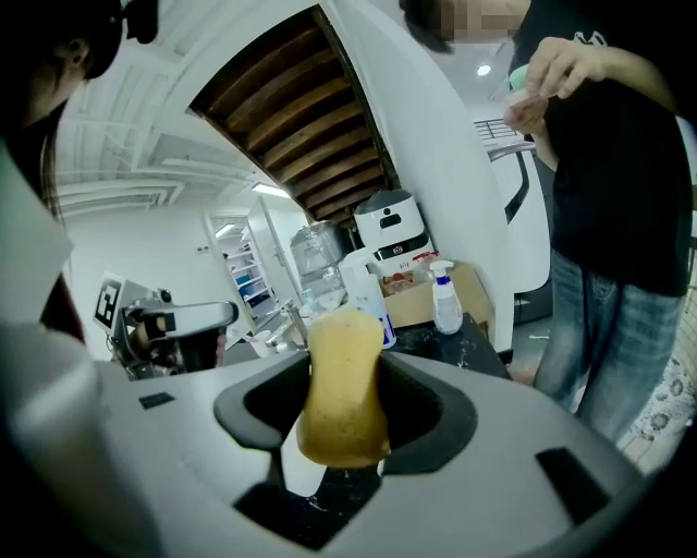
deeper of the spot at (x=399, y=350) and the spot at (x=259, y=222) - the spot at (x=259, y=222)
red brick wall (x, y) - not found
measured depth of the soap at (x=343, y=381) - 0.3 feet
